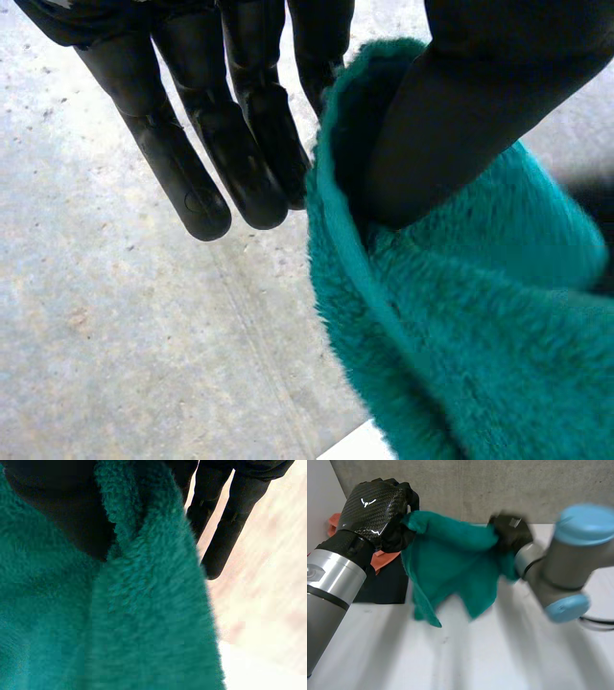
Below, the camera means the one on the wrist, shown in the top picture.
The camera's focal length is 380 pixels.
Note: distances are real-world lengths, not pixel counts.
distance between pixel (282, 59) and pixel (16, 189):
60 centimeters
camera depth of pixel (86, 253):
64 centimeters
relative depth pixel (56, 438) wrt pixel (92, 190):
-10 centimeters
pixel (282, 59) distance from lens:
88 centimeters
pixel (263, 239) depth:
76 centimeters
